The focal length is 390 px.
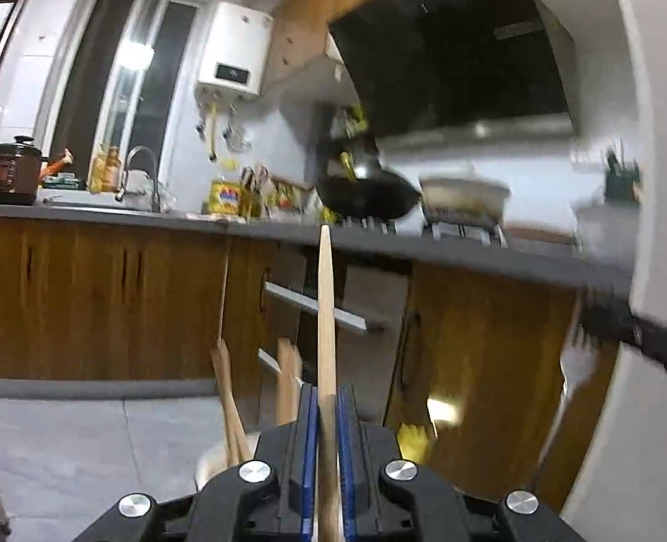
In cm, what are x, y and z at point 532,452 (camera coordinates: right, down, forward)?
(29.0, 25.4, 45.6)

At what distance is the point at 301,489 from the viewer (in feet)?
0.242

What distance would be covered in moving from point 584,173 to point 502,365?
0.740 meters

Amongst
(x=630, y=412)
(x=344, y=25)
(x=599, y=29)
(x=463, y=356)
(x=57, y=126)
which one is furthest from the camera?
(x=57, y=126)

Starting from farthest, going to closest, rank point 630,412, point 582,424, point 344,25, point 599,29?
1. point 344,25
2. point 599,29
3. point 582,424
4. point 630,412

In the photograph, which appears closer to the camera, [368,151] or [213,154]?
[368,151]

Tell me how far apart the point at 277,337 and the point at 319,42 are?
124.2 cm

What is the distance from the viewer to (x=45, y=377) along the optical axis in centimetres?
118.7

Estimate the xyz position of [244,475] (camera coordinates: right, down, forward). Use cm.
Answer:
(-1.9, 4.4, 7.3)

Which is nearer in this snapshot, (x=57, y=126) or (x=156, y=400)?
(x=156, y=400)

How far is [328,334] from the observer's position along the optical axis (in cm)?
14.4

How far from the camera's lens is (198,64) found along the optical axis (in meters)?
1.880

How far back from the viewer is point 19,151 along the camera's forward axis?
112.5 centimetres

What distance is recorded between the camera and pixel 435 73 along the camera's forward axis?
3.820 feet

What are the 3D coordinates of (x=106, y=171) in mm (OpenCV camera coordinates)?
(-1186, -551, 1731)

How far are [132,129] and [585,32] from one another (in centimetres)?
216.9

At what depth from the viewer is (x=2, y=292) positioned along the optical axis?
1059 millimetres

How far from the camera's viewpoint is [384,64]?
130.8 centimetres

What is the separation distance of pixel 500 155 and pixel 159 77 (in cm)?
188.7

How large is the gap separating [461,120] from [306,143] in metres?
1.053

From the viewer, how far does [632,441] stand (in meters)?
0.267

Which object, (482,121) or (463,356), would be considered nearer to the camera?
(463,356)

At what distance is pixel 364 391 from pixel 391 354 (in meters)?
0.117
